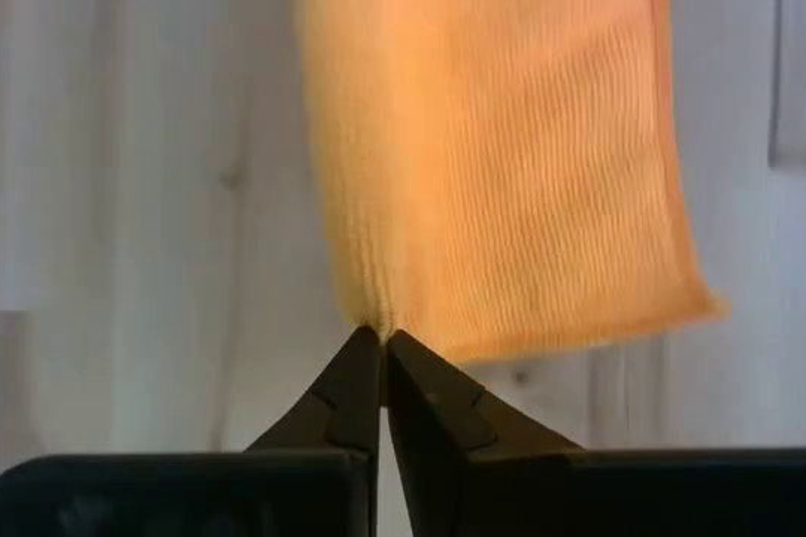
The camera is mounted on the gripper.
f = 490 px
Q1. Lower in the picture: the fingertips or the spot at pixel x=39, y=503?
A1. the spot at pixel x=39, y=503

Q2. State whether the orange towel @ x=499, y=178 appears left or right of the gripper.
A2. right

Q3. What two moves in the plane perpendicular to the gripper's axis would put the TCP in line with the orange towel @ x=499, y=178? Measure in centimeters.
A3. 3.9 to the right, 2.7 up

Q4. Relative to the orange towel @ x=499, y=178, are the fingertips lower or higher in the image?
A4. lower

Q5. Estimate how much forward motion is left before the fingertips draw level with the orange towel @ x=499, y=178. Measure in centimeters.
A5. 6.4

